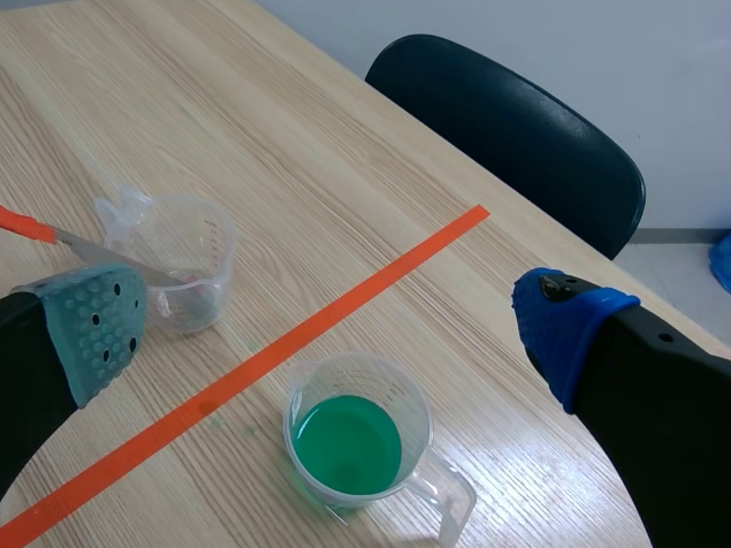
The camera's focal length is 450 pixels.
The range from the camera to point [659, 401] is 72 mm.
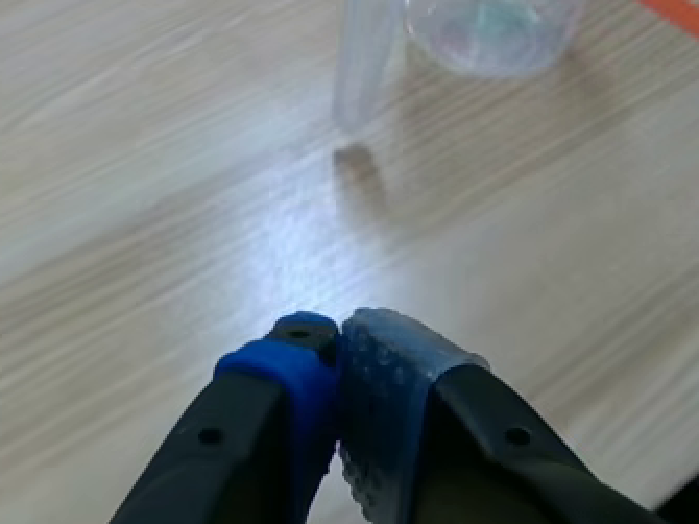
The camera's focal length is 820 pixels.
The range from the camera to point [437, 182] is 343 mm.
